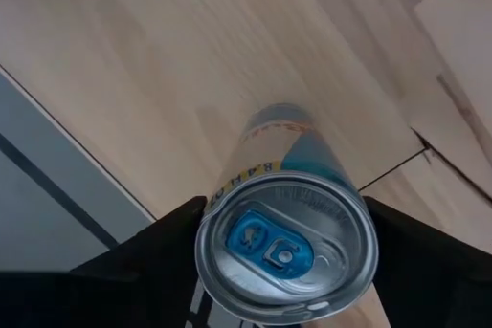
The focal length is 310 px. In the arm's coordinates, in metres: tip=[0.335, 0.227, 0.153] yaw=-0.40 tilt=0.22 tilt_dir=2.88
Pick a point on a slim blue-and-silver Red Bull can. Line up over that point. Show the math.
Slim blue-and-silver Red Bull can: at (284, 241)
Spot straight below the gripper: (284, 212)
Error right in the image ≈ 0.003 m
Error up in the image ≈ 0.003 m
Image right, in the arm's axes = (cos(yaw), sin(yaw)) = (cos(-0.40), sin(-0.40)) = (0.921, -0.389)
Image up, in the arm's axes = (-sin(yaw), cos(yaw)) = (0.389, 0.921)
Move = error right × image right + error up × image up = 0.003 × (0.921, -0.389) + 0.003 × (0.389, 0.921) = (0.004, 0.002) m
Goal = tip + move = (0.335, 0.227) + (0.004, 0.002) = (0.339, 0.229) m
Length of the move = √(0.004² + 0.002²) = 0.004 m
Lined up to begin with (within 0.02 m)? 0.004 < 0.02, so yes
